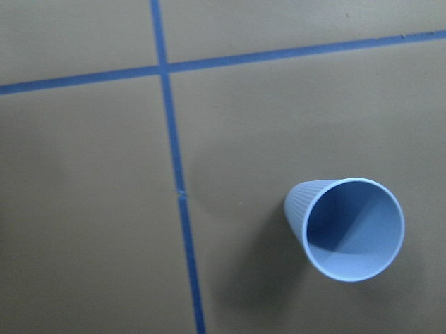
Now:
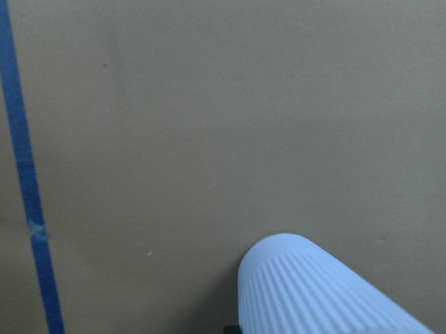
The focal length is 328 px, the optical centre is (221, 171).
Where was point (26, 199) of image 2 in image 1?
[176, 177]
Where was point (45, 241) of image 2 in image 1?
[185, 199]
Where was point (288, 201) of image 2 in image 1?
[312, 169]
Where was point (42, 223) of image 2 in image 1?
[184, 190]
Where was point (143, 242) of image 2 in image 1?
[236, 197]
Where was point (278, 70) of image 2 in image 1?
[300, 102]
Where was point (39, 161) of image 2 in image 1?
[183, 156]
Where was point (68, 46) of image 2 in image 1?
[198, 99]
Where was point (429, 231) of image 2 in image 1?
[392, 182]
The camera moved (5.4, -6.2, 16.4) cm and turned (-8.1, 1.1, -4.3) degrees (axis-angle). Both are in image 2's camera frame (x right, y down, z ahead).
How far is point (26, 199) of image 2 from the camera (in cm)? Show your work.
Match in image 1: (176, 177)
Lens distortion: small
Corrected for the turn = (176, 177) rotated by (8.1, -1.1, 4.3) degrees = (171, 127)
Shift in x = 171 - 26 = 145 px
Pixels from centre = 171 - 221 = -50 px
Depth = (focal length * move right - pixels from centre * move ahead) / shift = (328 * 5.4 - (-50) * 16.4) / 145 = (1771.2 - (-820)) / 145 = 2591.2 / 145 = 17.9 cm
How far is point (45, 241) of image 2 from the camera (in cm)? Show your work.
Match in image 1: (185, 199)
Lens distortion: small
Corrected for the turn = (185, 199) rotated by (8.1, -1.1, 4.3) degrees = (178, 150)
Shift in x = 178 - 45 = 133 px
Pixels from centre = 178 - 221 = -43 px
Depth = (focal length * move right - pixels from centre * move ahead) / shift = (328 * 5.4 - (-43) * 16.4) / 133 = (1771.2 - (-705.2)) / 133 = 2476.4 / 133 = 18.6 cm
